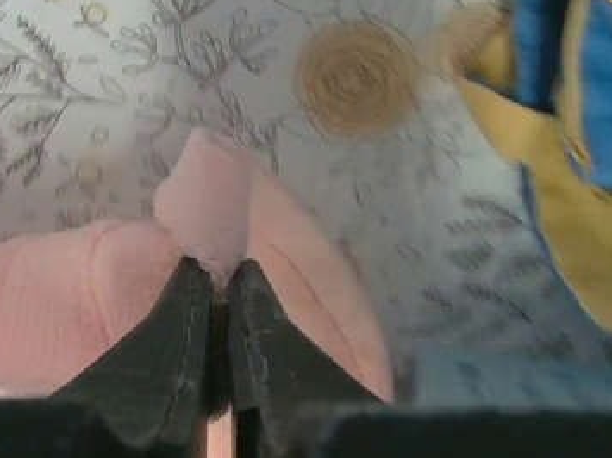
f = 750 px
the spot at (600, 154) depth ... 193 mm.
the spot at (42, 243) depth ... 257 mm.
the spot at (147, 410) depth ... 75 mm.
